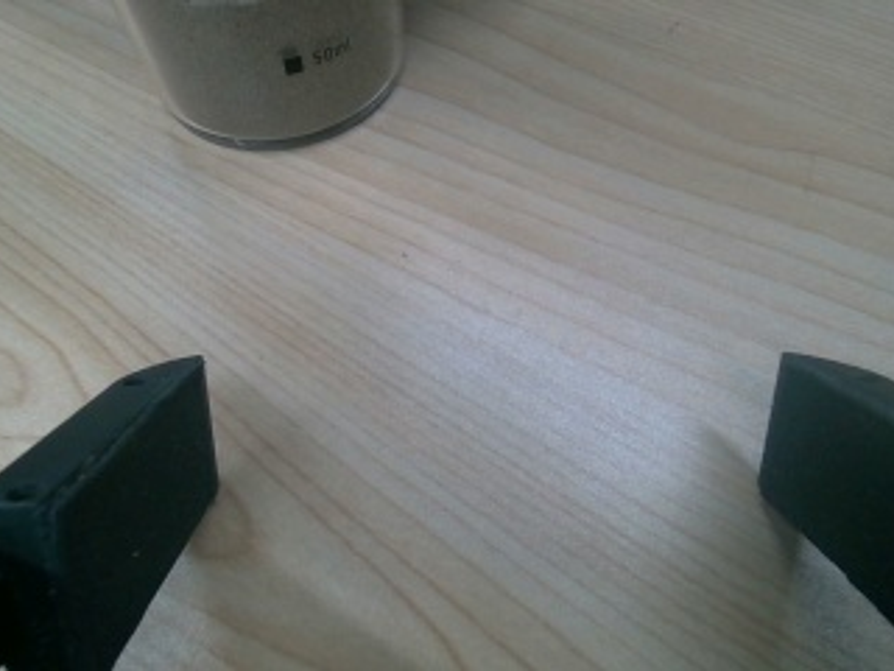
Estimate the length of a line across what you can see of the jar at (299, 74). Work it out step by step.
Actual size: about 6.3 cm
Endpoints: (157, 74), (398, 74)
Apparent size = 398 - 157 = 241 px
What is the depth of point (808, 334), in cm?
13.6
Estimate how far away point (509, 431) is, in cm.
12.7
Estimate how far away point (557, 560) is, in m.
0.12
